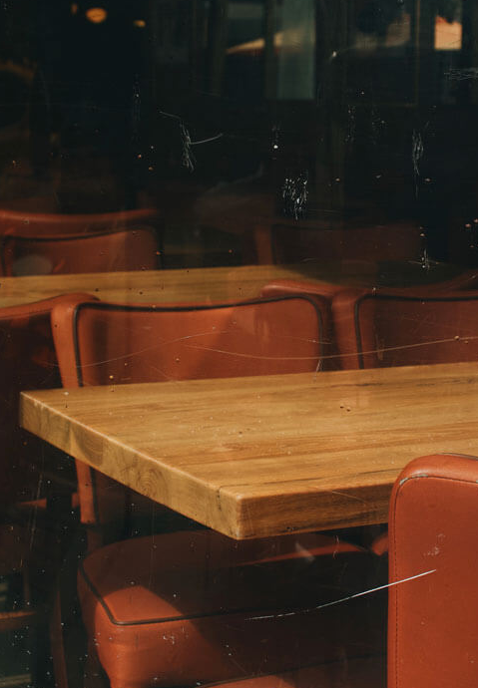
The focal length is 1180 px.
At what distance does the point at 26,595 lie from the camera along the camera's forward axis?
1.57 metres

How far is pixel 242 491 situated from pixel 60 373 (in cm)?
50

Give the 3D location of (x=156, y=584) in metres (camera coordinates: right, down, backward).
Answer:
(-0.09, 0.27, -1.32)

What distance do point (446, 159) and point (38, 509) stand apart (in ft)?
2.70

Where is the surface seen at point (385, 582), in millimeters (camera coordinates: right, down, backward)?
(122, 199, -989)

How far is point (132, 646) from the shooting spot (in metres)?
1.38

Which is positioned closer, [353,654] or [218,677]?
[353,654]

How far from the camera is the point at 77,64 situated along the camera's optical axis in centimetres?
136

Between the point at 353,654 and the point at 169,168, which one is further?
the point at 169,168

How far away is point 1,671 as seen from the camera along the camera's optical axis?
1.63 metres

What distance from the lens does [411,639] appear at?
3.10 ft

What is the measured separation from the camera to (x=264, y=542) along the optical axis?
3.67 ft

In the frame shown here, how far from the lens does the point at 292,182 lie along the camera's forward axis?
1.10m

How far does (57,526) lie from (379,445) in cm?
60

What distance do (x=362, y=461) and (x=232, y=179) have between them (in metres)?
0.32

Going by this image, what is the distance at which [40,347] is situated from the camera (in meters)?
1.52

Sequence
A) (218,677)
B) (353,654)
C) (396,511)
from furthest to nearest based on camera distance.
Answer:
(218,677) → (353,654) → (396,511)

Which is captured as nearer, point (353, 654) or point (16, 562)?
point (353, 654)

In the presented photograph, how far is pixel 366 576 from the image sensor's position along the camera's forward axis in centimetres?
102

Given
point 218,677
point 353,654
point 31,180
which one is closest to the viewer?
point 353,654

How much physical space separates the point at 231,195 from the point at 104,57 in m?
0.26

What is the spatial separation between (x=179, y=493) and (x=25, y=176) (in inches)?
21.7

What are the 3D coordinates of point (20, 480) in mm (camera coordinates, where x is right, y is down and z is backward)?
(-287, 179, -1586)
